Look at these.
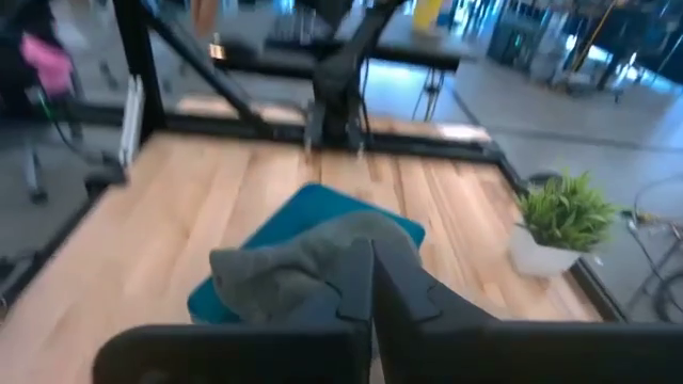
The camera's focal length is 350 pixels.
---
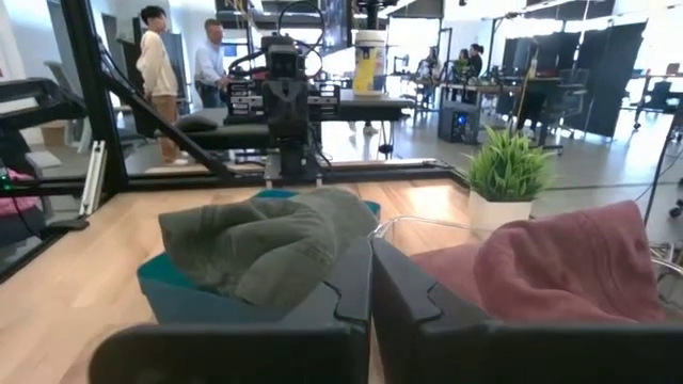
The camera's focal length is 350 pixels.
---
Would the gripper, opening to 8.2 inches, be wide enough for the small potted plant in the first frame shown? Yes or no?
Yes
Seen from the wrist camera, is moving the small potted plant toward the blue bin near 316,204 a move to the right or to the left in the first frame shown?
left
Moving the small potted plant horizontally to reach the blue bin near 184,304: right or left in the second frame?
left
